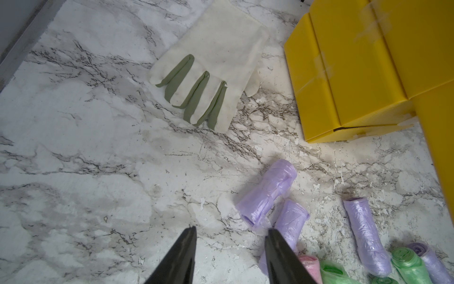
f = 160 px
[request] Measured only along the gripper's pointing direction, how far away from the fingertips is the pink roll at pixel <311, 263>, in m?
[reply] 0.062 meters
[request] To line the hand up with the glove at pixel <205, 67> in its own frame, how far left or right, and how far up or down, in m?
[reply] Left 0.040 meters and up 0.076 meters
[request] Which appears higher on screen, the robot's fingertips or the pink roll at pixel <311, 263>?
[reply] The robot's fingertips
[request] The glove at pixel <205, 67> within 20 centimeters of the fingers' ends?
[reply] No
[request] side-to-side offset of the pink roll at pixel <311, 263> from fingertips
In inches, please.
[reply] Right 4.4 inches
